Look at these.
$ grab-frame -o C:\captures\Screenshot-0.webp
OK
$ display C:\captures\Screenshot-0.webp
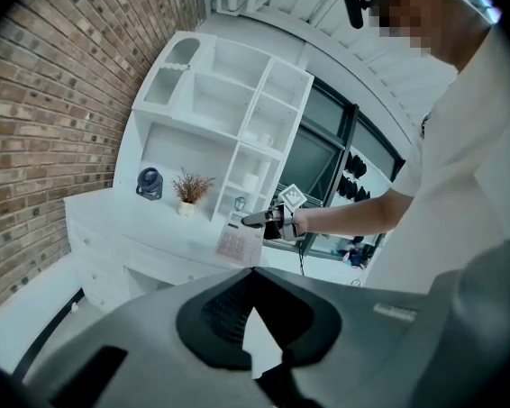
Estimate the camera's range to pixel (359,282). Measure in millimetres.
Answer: The depth is 1341 mm.
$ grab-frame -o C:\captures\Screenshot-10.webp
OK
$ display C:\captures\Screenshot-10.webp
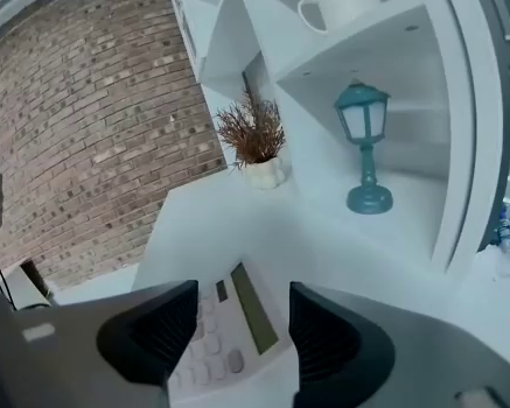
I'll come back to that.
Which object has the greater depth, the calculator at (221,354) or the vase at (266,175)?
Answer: The vase sits farther back.
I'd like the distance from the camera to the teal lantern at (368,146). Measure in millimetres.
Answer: About 223 mm.
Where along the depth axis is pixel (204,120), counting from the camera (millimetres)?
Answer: 999 mm, roughly.
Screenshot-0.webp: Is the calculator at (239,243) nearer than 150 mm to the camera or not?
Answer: No
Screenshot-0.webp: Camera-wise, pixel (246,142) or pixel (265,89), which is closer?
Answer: Should be pixel (246,142).
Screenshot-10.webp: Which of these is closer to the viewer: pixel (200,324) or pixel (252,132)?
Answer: That's pixel (200,324).
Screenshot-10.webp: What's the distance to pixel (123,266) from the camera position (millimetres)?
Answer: Depth: 1051 mm.
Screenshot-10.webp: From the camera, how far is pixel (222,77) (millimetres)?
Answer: 835 mm, roughly.
